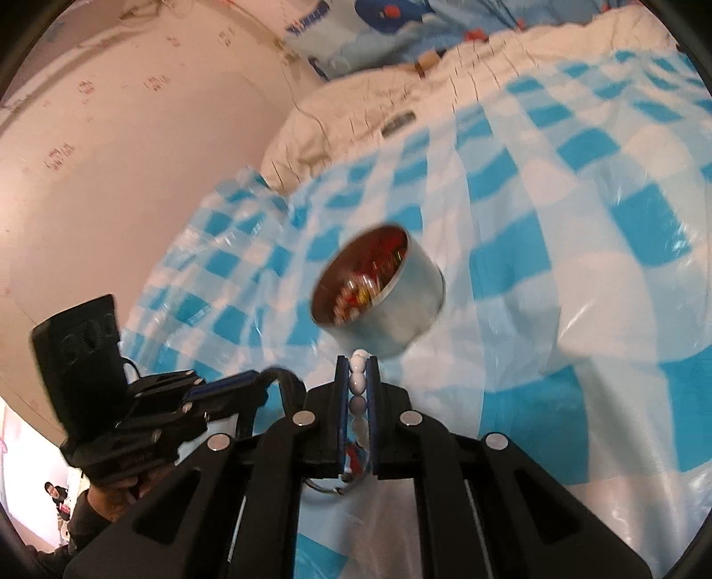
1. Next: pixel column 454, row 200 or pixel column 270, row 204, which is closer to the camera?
Pixel column 454, row 200
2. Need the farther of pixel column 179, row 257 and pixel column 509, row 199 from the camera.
Pixel column 179, row 257
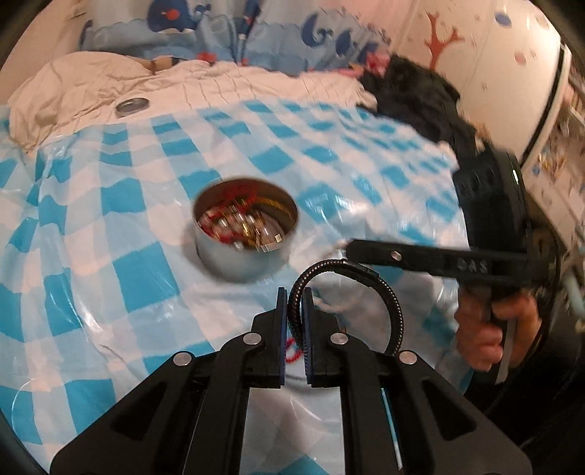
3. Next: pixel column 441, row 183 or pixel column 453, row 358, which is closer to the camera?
Pixel column 453, row 358
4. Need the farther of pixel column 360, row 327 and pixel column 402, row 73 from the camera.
Pixel column 402, row 73
